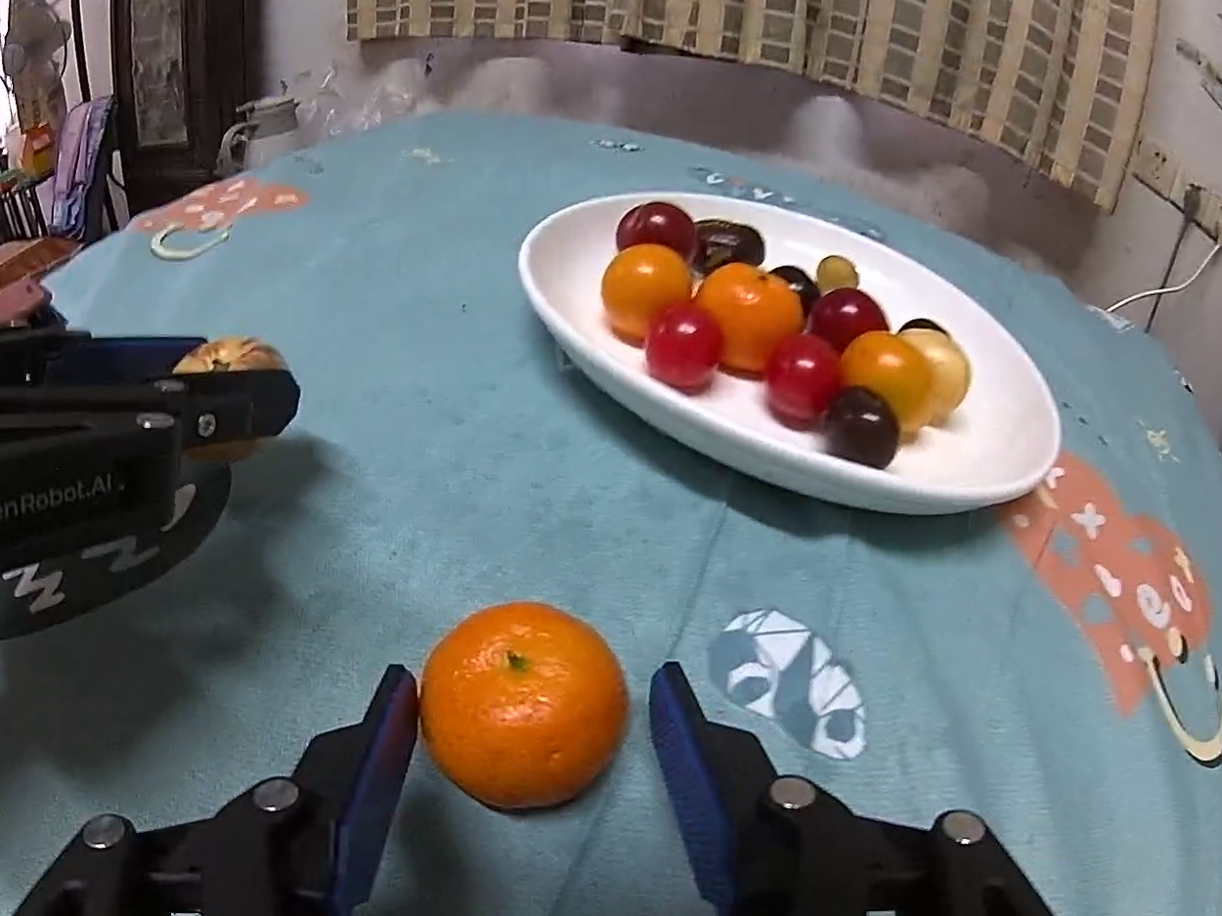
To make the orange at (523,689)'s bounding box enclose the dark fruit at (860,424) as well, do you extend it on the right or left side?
right

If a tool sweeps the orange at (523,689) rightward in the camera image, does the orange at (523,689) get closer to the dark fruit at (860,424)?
yes

